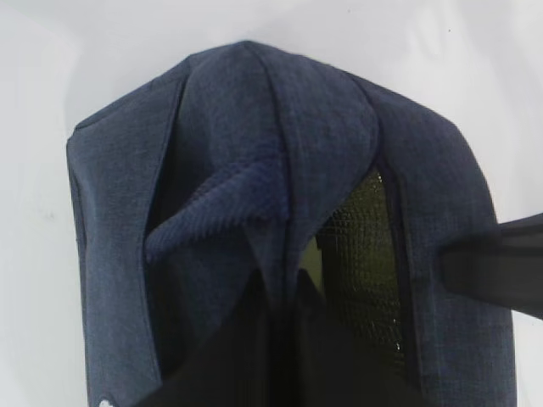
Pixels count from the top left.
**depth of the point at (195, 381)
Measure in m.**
0.067 m

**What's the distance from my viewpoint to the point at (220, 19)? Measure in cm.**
33.2 cm

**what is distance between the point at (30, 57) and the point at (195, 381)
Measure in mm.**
285 mm

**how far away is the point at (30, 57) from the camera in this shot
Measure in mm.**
279 mm

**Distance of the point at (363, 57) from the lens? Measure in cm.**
37.8 cm

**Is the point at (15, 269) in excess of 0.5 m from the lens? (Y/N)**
N

